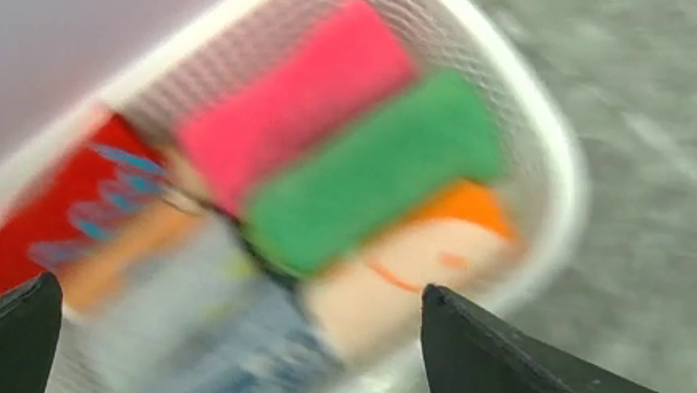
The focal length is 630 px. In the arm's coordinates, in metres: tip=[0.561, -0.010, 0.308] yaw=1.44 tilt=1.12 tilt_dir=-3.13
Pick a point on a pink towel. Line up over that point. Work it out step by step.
Pink towel: pixel (350, 63)
Spot straight below the gripper: (374, 336)
Offset right in the image ≈ -0.009 m
Offset up in the image ≈ 0.169 m
Image right, in the arm's axes = (cos(yaw), sin(yaw)) = (cos(1.44), sin(1.44)) = (0.130, 0.991)
Image up, in the arm's axes = (-sin(yaw), cos(yaw)) = (-0.991, 0.130)
Move = offset right * image right + offset up * image up = -0.009 * (0.130, 0.991) + 0.169 * (-0.991, 0.130) = (-0.169, 0.013) m
Goal = tip + move = (0.561, -0.010) + (-0.169, 0.013) = (0.392, 0.003) m
Length of the move = sqrt((-0.169)^2 + 0.013^2) = 0.169 m
Lined up before moving (within 0.02 m)? 0.169 >= 0.02, so no
